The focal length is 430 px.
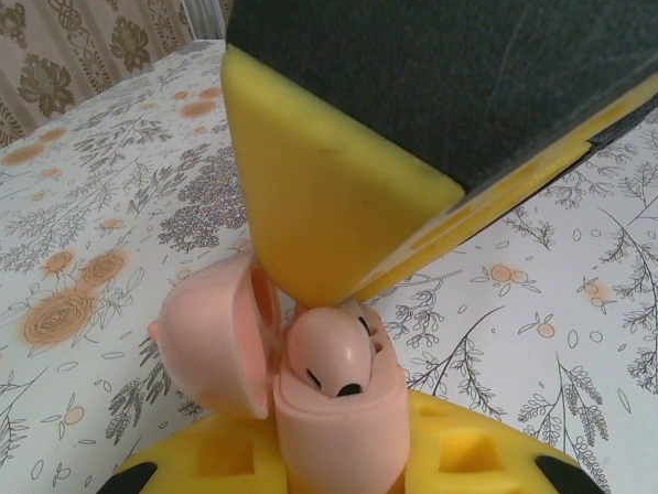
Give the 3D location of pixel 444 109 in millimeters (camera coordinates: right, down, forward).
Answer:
(12, -14, 45)

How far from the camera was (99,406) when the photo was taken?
0.213 metres

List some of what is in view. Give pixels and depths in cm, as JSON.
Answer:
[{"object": "charging case", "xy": [336, 441], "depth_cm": 5.6}]

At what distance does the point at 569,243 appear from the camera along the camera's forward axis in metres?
0.253

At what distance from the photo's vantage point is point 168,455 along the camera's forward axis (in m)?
0.065

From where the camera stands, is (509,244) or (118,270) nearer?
(509,244)

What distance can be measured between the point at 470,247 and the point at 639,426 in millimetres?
123

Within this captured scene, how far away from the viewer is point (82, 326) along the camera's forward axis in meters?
0.255

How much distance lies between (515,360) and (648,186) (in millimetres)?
174

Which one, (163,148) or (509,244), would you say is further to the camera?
(163,148)

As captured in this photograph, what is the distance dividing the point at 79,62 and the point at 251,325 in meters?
0.631

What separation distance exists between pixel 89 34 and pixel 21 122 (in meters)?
0.149

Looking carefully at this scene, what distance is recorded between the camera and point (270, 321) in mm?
78

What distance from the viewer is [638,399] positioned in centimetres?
18.0

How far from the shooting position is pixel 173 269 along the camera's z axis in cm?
28.2

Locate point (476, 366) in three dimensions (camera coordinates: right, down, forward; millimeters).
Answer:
(70, 57, 202)

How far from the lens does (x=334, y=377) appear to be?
0.060 meters

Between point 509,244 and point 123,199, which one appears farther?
point 123,199
